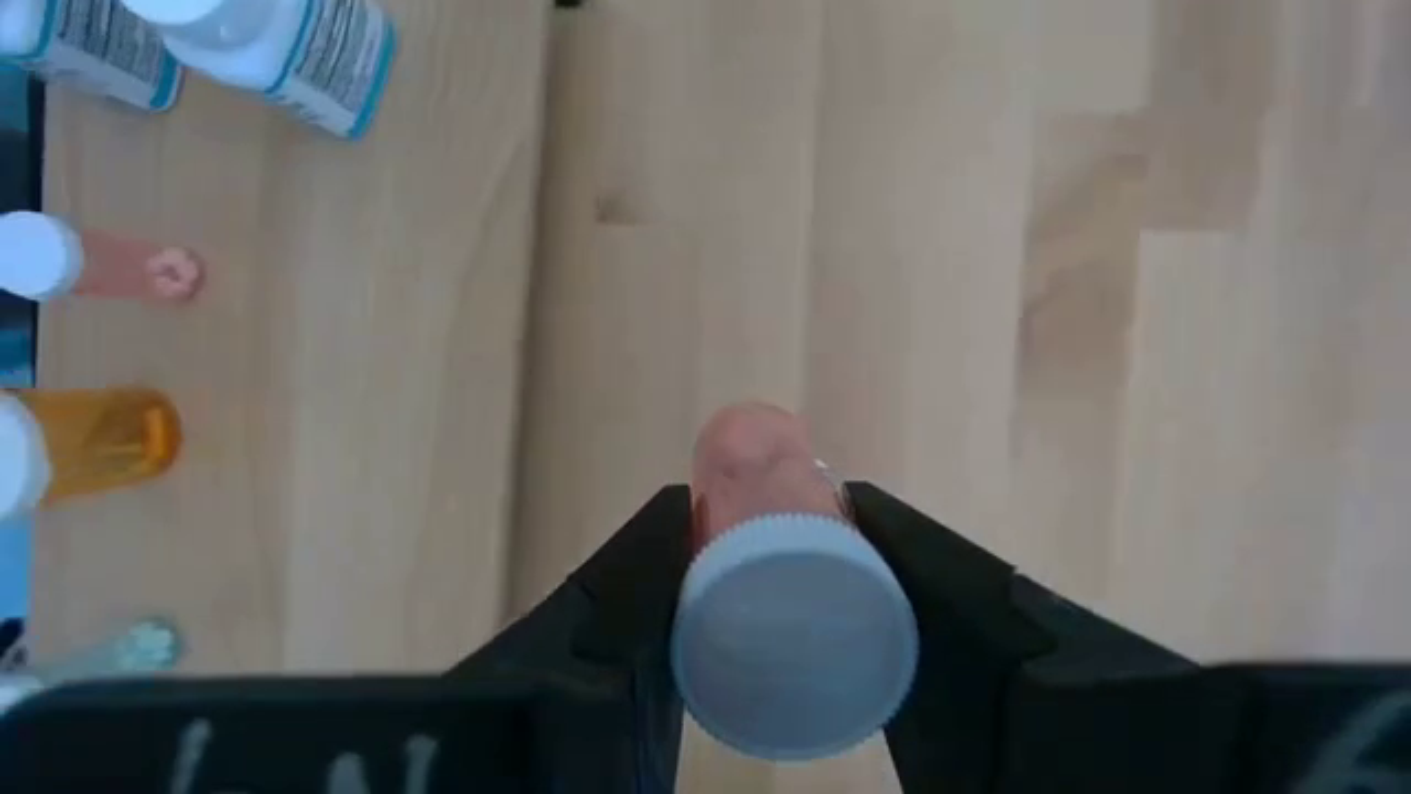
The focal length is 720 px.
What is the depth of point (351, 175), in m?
0.28
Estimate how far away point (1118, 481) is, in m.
0.32
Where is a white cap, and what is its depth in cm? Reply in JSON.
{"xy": [796, 642], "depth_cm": 7.4}
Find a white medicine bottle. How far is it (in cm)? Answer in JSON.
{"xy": [300, 51], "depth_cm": 22.5}
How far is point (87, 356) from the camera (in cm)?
28.9
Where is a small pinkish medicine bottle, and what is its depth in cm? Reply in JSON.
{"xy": [60, 261], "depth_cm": 22.4}
